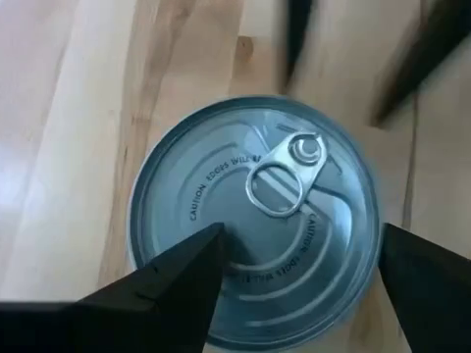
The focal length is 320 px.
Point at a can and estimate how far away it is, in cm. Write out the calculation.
Location: (255, 221)
Opposite edges: (174, 128), (346, 311)
Size in the image = sqrt((346 - 174)**2 + (311 - 128)**2) = 251 px
Physical size ~ 8.0 cm
Depth = focal length * physical size / size in the image = 320 * 8.0 / 251 = 10.2 cm
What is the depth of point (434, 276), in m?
0.074
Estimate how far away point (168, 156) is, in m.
0.108
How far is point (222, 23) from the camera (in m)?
0.157
